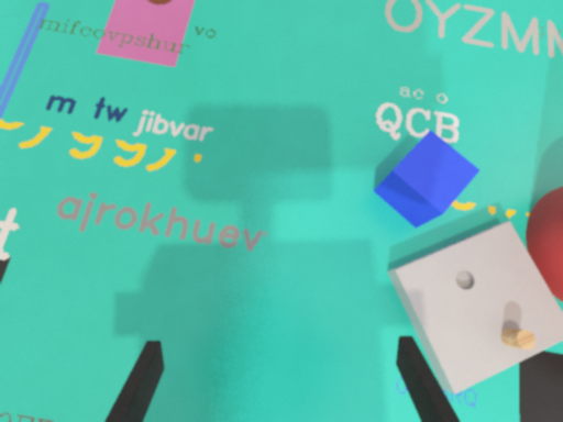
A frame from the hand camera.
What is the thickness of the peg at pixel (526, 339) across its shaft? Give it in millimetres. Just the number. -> 9
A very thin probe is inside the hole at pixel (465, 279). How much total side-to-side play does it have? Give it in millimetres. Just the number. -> 10
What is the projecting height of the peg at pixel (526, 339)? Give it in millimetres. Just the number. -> 11
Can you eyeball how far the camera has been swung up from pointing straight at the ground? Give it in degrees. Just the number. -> 16
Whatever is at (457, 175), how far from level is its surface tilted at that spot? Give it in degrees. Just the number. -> 0
